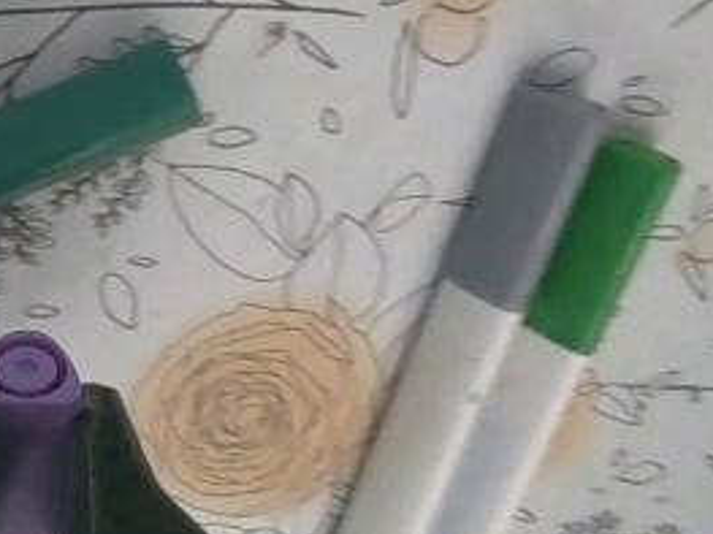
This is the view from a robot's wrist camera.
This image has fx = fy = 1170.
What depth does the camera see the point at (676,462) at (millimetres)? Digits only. 221
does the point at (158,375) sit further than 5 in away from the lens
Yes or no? yes
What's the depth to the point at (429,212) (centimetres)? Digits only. 18.0
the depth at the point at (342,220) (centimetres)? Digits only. 17.5
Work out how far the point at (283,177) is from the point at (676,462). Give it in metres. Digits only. 0.095
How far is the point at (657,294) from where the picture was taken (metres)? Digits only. 0.202
